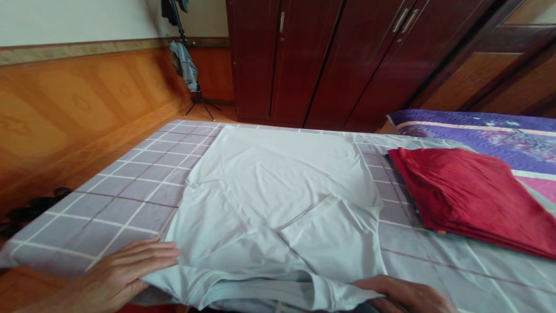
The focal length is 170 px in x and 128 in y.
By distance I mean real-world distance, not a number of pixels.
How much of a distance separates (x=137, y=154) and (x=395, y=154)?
708 mm

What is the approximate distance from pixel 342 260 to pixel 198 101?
205.9 cm

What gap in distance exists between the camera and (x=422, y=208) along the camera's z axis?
35.6 centimetres

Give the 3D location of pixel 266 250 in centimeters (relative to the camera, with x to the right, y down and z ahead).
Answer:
(-1.9, 19.8, 27.6)

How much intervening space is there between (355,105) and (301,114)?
0.474 meters

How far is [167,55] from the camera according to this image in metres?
1.451

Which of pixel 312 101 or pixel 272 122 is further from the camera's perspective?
pixel 272 122

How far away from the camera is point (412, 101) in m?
1.437

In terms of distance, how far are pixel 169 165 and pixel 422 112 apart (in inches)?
54.75

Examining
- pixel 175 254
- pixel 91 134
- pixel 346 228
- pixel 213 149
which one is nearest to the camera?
pixel 175 254

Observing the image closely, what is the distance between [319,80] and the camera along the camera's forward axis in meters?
1.411

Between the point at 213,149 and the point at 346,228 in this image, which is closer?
the point at 346,228

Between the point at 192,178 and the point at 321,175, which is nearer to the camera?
the point at 192,178

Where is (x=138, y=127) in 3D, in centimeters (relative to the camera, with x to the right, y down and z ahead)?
(-143.3, -39.5, 152.1)

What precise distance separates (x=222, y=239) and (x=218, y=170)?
7.81 inches

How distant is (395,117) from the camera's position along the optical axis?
111.4cm

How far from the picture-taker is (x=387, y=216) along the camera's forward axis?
13.93 inches

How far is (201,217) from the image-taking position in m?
0.307

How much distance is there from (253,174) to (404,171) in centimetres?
34.9

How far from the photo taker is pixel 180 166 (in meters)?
0.409

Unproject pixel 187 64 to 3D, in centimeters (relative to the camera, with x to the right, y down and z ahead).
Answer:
(-80.2, -108.5, 133.1)

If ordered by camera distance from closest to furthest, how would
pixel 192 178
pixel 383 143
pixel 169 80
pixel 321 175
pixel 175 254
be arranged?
pixel 175 254 → pixel 192 178 → pixel 321 175 → pixel 383 143 → pixel 169 80

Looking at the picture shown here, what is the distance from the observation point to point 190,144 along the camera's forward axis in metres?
0.487
